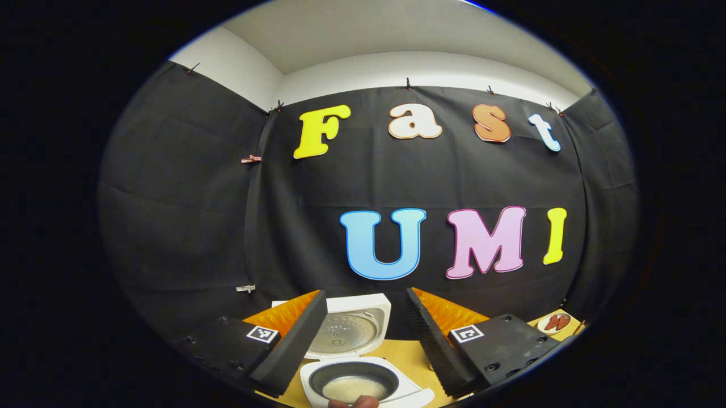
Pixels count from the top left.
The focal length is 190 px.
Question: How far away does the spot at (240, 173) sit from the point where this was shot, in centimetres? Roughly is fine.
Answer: Depth: 76 cm.

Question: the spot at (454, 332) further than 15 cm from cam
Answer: no

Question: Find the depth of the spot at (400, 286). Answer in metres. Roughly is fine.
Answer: Looks like 0.63 m.

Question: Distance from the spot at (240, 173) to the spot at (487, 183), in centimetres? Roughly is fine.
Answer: Looks like 114 cm.

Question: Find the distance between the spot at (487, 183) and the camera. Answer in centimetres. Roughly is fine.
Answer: It's 60 cm away.

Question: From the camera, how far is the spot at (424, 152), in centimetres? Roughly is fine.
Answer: I'd say 70 cm.

